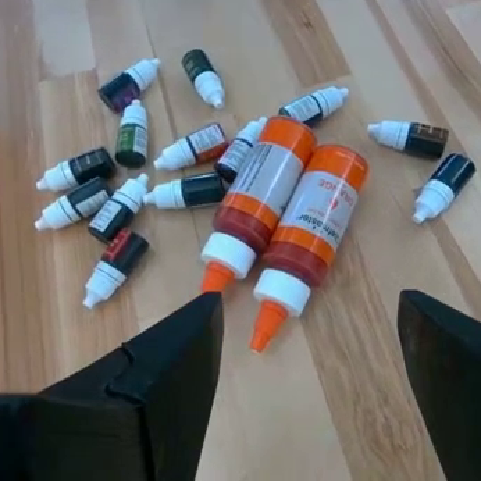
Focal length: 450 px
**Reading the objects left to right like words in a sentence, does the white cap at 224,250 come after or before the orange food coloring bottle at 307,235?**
before

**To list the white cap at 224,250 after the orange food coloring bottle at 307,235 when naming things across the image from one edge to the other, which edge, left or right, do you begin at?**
right

